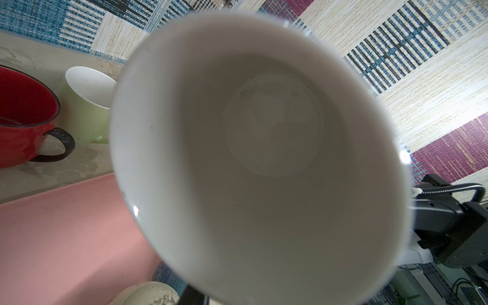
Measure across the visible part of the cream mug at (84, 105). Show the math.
Real size ≈ 12.1 cm
Edges: (79, 144), (90, 68)
Apparent size = √((90 - 79)² + (144 - 68)²) = 77 px
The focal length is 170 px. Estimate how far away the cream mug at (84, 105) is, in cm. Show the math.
Depth = focal length · real size / apparent size = 170 · 12.1 / 77 = 26.7 cm
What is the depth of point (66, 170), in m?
0.266
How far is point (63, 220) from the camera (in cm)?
23.0
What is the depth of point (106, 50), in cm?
50.5
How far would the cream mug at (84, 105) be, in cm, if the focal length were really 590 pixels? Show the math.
Depth = focal length · real size / apparent size = 590 · 12.1 / 77 = 92.7 cm
